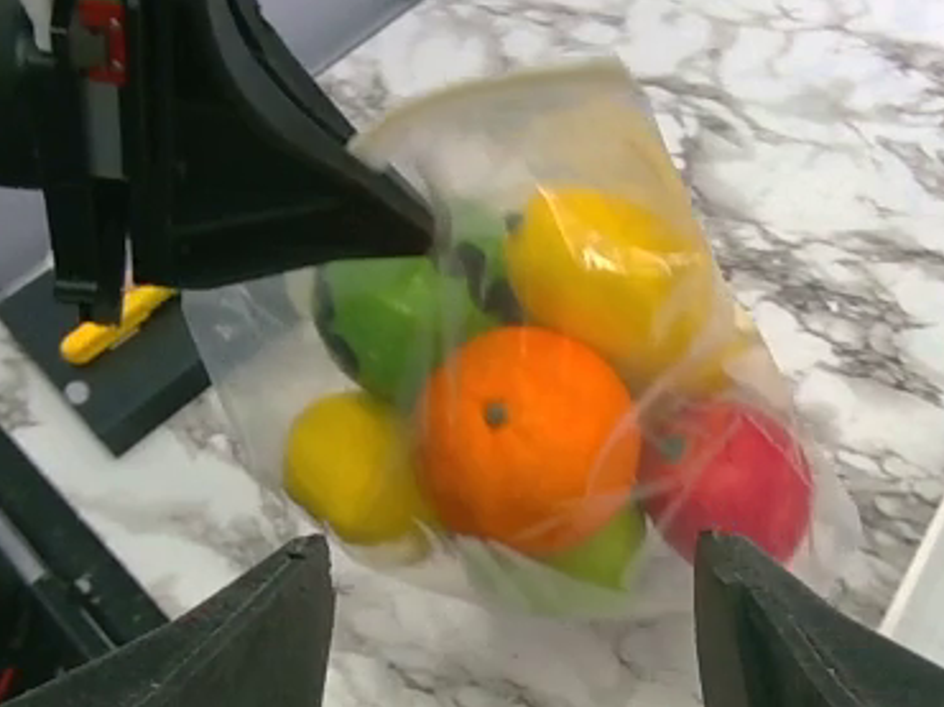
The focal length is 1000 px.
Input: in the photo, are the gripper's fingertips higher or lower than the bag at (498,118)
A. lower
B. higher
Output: A. lower
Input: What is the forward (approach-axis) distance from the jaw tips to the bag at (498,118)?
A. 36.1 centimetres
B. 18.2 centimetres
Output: B. 18.2 centimetres
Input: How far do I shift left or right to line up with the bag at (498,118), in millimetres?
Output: 10 millimetres to the left
